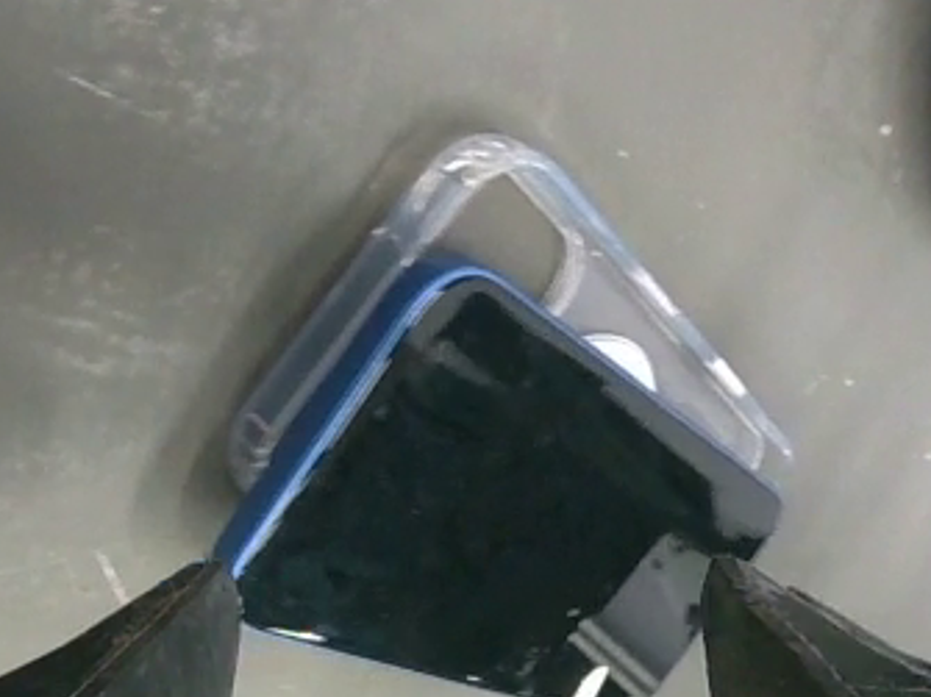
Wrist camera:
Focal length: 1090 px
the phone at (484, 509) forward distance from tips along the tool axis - 3.8 cm
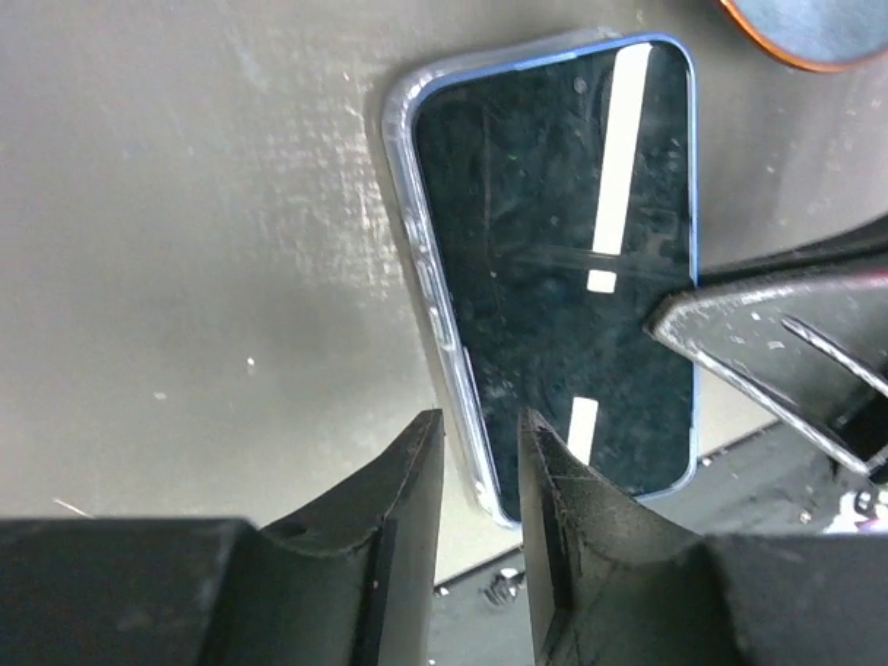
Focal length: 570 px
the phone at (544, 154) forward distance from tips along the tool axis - 5.0 cm
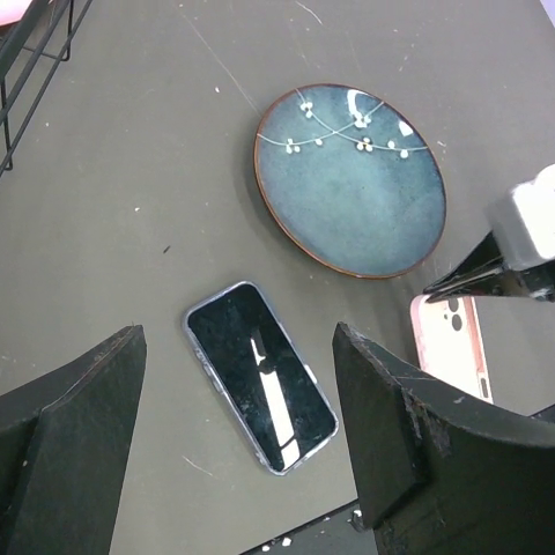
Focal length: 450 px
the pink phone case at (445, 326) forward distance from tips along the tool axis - 14.7 cm
